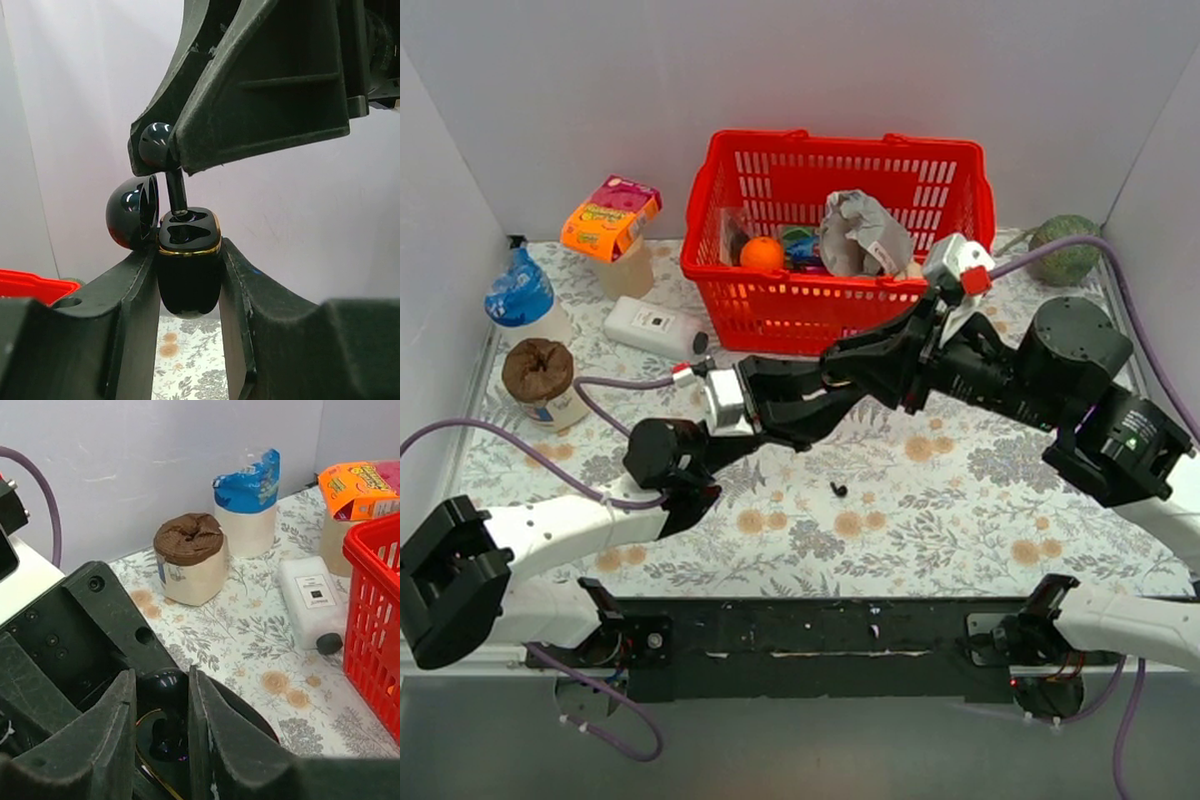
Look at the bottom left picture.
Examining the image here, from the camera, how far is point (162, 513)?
896 mm

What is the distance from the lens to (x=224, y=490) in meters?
0.756

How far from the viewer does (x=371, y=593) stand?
48.7cm

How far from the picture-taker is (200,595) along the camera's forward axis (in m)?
0.734

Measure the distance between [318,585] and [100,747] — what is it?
665 mm

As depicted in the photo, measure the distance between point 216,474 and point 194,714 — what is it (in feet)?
2.769

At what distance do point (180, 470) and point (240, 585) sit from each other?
25.8 cm

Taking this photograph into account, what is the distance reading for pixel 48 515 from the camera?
2.554 feet

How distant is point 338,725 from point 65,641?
482 millimetres

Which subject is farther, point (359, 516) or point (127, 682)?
point (359, 516)

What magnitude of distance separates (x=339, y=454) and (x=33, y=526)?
63.3 cm

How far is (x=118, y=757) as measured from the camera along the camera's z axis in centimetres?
7.5

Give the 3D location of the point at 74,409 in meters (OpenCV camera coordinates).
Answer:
(-0.199, -0.299, 0.689)

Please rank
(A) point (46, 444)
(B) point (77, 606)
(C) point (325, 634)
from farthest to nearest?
(A) point (46, 444) → (C) point (325, 634) → (B) point (77, 606)

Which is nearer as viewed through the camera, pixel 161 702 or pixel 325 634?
pixel 161 702

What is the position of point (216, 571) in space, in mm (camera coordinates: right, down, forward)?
(26, -45, 727)

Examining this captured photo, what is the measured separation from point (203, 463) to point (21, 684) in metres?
0.761

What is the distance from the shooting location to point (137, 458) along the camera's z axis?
794 millimetres

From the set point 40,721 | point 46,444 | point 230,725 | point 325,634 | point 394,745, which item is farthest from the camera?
point 46,444

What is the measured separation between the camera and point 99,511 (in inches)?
32.41

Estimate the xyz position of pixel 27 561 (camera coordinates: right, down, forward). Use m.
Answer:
(-0.084, -0.019, 0.209)

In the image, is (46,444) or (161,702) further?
(46,444)

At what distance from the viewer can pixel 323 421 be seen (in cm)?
94.2
